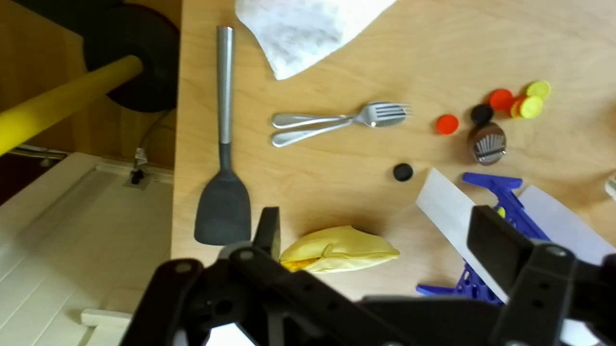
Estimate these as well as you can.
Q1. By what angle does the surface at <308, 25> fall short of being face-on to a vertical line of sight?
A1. Approx. 55°.

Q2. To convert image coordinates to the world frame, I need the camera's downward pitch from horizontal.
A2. Approx. 61°.

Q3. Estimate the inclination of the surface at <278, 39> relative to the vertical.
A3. Approx. 65°.

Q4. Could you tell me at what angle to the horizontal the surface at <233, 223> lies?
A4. Approx. 20°.

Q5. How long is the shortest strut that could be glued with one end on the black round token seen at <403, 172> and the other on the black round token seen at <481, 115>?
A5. Approx. 4.4 inches.

